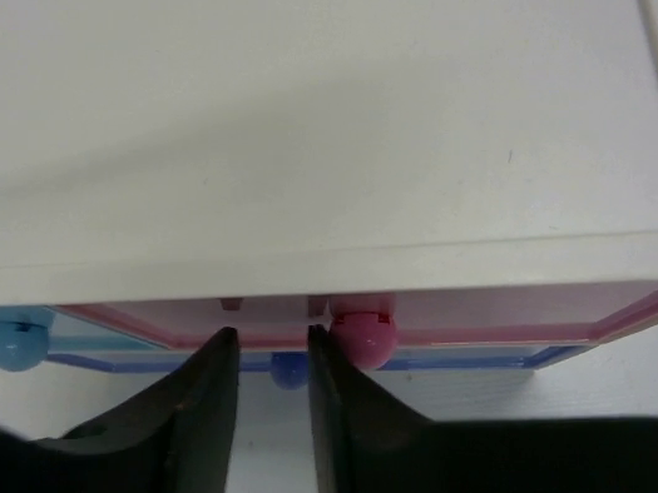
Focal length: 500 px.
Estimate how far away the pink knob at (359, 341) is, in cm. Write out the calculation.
Actual size ~ 1.7 cm
Endpoints: (337, 341), (397, 341)
Size in pixels = 397 - 337 = 60 px
Distance = focal length * actual size / size in pixels = 500 * 1.7 / 60 = 14.2 cm
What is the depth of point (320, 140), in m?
0.114
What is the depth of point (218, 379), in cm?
10.7
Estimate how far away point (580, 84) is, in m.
0.107
